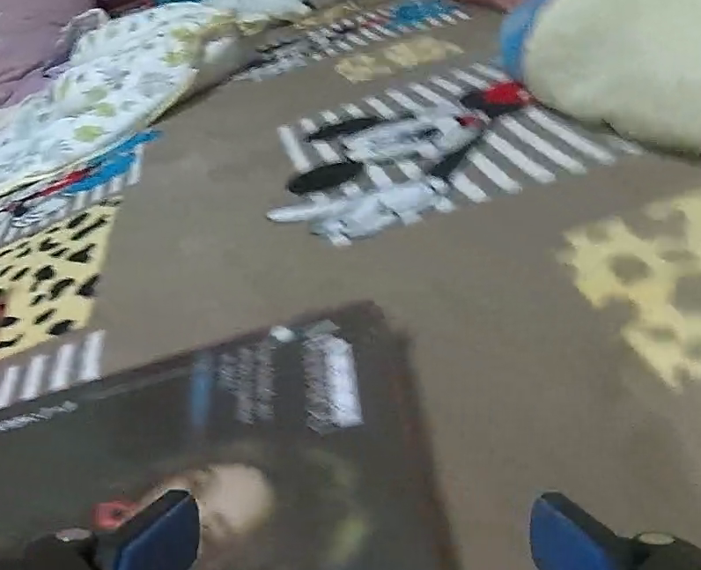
The estimated depth of the surface at (68, 18) from the camera is 1.385 m.
Of the surface at (655, 262) and the surface at (616, 5), the more distant from the viewpoint is the surface at (616, 5).
The camera depth at the surface at (413, 317) is 0.327 m.
From the lens, the surface at (105, 555) is about 0.089 m away.
